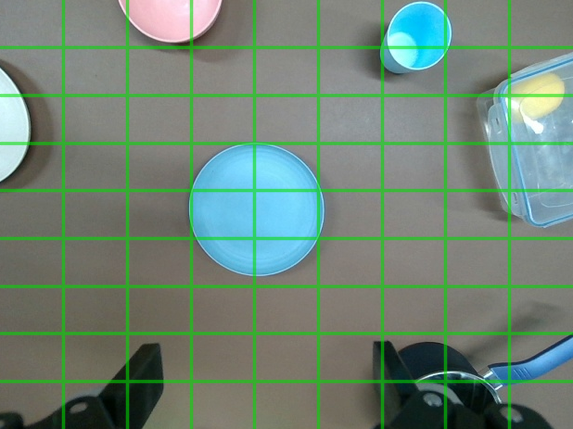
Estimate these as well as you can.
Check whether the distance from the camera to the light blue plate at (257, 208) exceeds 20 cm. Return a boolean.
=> true
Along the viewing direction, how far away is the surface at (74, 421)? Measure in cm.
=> 9.7 cm
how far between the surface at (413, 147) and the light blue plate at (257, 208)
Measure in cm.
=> 25.3 cm
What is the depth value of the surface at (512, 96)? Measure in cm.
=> 46.1 cm
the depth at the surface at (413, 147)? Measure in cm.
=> 53.7 cm
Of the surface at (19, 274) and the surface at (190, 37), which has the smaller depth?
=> the surface at (190, 37)
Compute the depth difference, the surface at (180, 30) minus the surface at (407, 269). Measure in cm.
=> -7.7 cm
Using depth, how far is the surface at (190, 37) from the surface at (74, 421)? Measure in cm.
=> 47.1 cm
